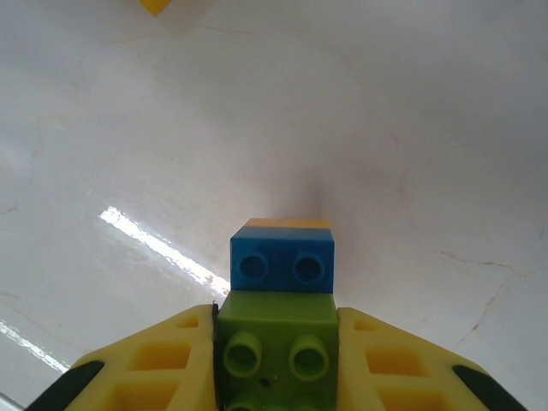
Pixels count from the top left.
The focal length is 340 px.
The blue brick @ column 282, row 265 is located 17mm from the end effector's fingertips.
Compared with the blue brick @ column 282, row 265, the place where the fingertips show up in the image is lower.
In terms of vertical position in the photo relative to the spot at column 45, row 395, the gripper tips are further up.
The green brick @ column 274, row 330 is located 13mm from the end effector's fingertips.
